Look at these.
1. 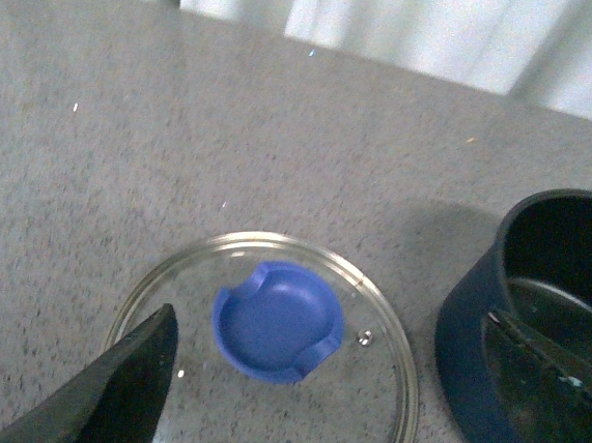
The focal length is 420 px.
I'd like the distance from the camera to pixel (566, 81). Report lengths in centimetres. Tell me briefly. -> Approximately 49.0cm.
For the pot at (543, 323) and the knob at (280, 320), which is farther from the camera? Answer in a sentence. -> I think the pot.
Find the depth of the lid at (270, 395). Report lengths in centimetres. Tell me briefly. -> About 21.1cm.
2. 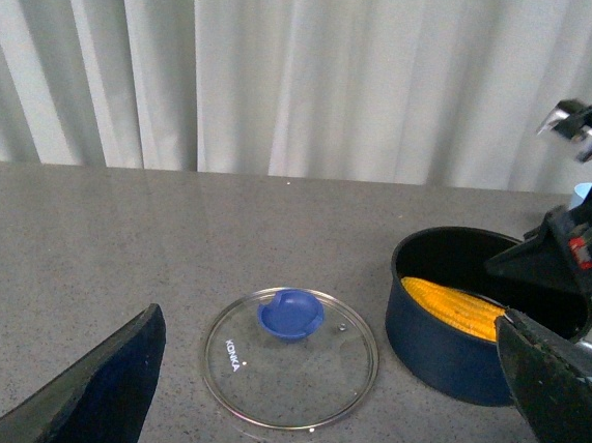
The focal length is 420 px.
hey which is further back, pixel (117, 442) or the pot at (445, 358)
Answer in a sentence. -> The pot at (445, 358) is more distant.
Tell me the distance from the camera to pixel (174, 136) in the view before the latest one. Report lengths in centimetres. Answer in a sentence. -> The camera is 34.0cm from pixel (174, 136) in the view before the latest one.
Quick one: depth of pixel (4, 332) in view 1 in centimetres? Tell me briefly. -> Around 20.7cm.
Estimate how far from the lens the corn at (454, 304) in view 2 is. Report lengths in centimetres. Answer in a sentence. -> The corn at (454, 304) in view 2 sits about 38.9cm away.
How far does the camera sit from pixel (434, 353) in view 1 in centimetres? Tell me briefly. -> 25.1cm or so.
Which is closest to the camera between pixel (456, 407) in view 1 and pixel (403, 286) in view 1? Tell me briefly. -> Pixel (456, 407) in view 1, by the look of it.
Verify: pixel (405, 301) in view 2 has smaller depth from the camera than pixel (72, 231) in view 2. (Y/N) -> Y
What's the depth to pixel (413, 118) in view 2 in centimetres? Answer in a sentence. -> I'd estimate 68.9cm.
